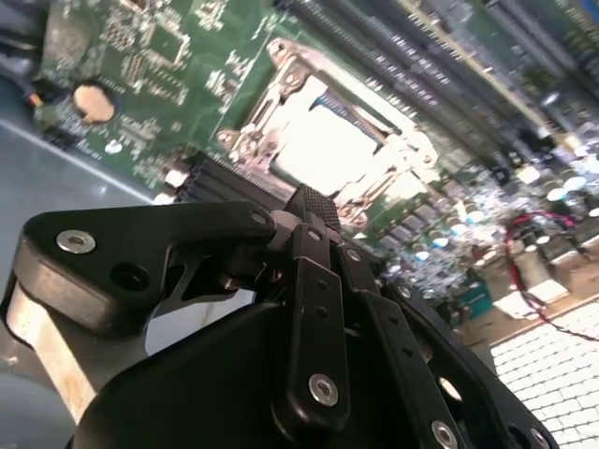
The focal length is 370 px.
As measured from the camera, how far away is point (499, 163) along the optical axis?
0.618 ft

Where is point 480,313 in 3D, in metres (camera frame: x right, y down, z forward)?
(0.126, 0.062, 0.255)

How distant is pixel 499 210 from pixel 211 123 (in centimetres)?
17.0

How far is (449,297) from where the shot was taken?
266mm

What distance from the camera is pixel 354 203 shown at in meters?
0.215

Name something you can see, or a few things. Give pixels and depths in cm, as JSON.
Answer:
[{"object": "cpu", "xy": [313, 200], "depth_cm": 14.4}]

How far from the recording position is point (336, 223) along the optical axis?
140mm

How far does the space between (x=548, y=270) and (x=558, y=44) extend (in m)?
0.124

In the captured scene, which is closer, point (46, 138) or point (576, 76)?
point (576, 76)

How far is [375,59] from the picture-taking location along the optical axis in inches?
6.47

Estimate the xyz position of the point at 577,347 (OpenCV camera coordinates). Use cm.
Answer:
(15.0, 6.7, 19.7)

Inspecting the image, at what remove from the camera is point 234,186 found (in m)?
0.219

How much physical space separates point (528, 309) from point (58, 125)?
297mm

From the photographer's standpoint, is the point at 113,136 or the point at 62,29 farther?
the point at 113,136

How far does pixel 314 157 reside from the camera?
0.195 meters

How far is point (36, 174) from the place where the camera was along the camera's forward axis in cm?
19.8

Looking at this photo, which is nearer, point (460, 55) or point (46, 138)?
point (460, 55)

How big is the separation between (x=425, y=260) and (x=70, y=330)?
21.8cm
